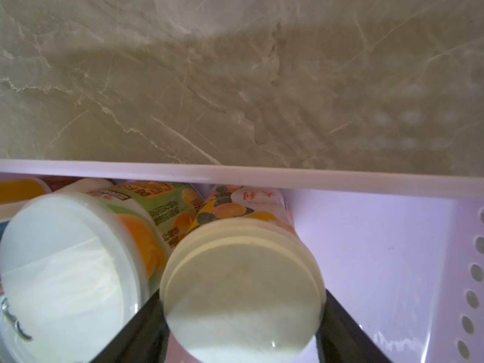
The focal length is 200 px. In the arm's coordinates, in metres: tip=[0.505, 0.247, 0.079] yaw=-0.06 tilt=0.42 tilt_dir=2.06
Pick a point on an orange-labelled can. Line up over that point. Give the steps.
Orange-labelled can: at (240, 276)
Where the gripper would land: (239, 298)
Error right in the picture ≈ 0.006 m
Error up in the picture ≈ 0.023 m
Picture right, in the arm's axes = (cos(yaw), sin(yaw)) = (cos(-0.06), sin(-0.06)) = (0.998, -0.060)
Picture up, in the arm's axes = (-sin(yaw), cos(yaw)) = (0.060, 0.998)
Move = error right × picture right + error up × picture up = 0.006 × (0.998, -0.060) + 0.023 × (0.060, 0.998) = (0.007, 0.023) m
Target = tip + move = (0.505, 0.247) + (0.007, 0.023) = (0.512, 0.270) m
Length of the move = √(0.007² + 0.023²) = 0.024 m
Lined up to begin with (within 0.02 m)? 0.024 ≥ 0.02, so no
